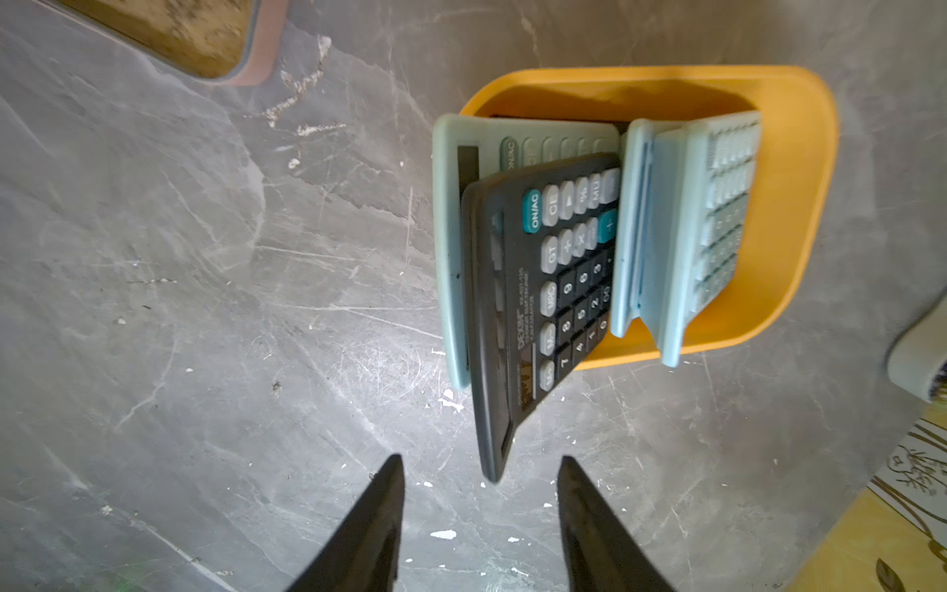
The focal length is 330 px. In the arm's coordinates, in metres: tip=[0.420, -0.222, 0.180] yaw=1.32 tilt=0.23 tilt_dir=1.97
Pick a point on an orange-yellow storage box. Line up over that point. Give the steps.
Orange-yellow storage box: at (800, 205)
Spot straight below the gripper: (452, 366)
Error right in the image ≈ 0.243 m
Error up in the image ≈ 0.053 m
Image right, in the arm's axes = (cos(yaw), sin(yaw)) = (cos(1.32), sin(1.32)) = (0.248, 0.969)
Image up, in the arm's axes = (-sin(yaw), cos(yaw)) = (-0.969, 0.248)
Move = error right × image right + error up × image up = 0.243 × (0.248, 0.969) + 0.053 × (-0.969, 0.248) = (0.009, 0.249) m
Goal = tip + move = (0.420, -0.222) + (0.009, 0.249) = (0.429, 0.027) m
Length of the move = √(0.009² + 0.249²) = 0.249 m
Lined up before the move (within 0.02 m)? 0.249 ≥ 0.02, so no
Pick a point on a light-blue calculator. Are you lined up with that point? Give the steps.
Light-blue calculator: at (450, 231)
Spot straight below the gripper: (452, 366)
Error right in the image ≈ 0.001 m
Error up in the image ≈ 0.056 m
Image right, in the arm's axes = (cos(yaw), sin(yaw)) = (cos(1.32), sin(1.32)) = (0.248, 0.969)
Image up, in the arm's axes = (-sin(yaw), cos(yaw)) = (-0.969, 0.248)
Move = error right × image right + error up × image up = 0.001 × (0.248, 0.969) + 0.056 × (-0.969, 0.248) = (-0.054, 0.015) m
Goal = tip + move = (0.420, -0.222) + (-0.054, 0.015) = (0.366, -0.207) m
Length of the move = √((-0.054)² + 0.015²) = 0.056 m
Lined up (within 0.02 m)? 0.056 ≥ 0.02, so no
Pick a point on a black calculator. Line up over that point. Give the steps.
Black calculator: at (516, 307)
Spot straight below the gripper: (452, 366)
Error right in the image ≈ 0.029 m
Error up in the image ≈ 0.024 m
Image right, in the arm's axes = (cos(yaw), sin(yaw)) = (cos(1.32), sin(1.32)) = (0.248, 0.969)
Image up, in the arm's axes = (-sin(yaw), cos(yaw)) = (-0.969, 0.248)
Move = error right × image right + error up × image up = 0.029 × (0.248, 0.969) + 0.024 × (-0.969, 0.248) = (-0.016, 0.034) m
Goal = tip + move = (0.420, -0.222) + (-0.016, 0.034) = (0.404, -0.188) m
Length of the move = √((-0.016)² + 0.034²) = 0.038 m
Lined up before the move (within 0.02 m)? 0.038 ≥ 0.02, so no
